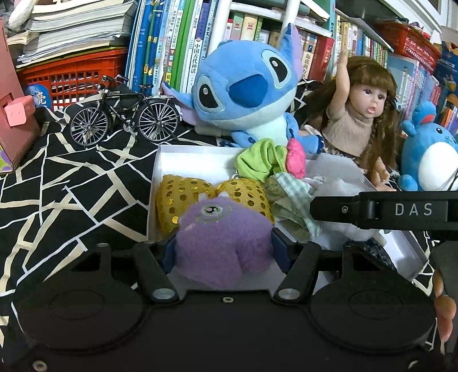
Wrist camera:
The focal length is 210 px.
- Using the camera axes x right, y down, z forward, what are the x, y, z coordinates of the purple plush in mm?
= (-2, 34, 120)
